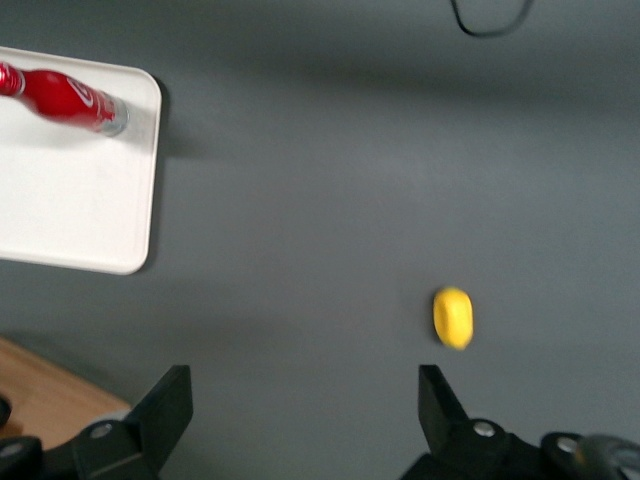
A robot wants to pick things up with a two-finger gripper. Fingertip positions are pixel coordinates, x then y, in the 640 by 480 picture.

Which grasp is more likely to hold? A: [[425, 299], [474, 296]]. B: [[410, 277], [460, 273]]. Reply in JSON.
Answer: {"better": "A", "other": "misses"}

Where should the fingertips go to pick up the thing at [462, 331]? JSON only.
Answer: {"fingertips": [[419, 312], [479, 317]]}

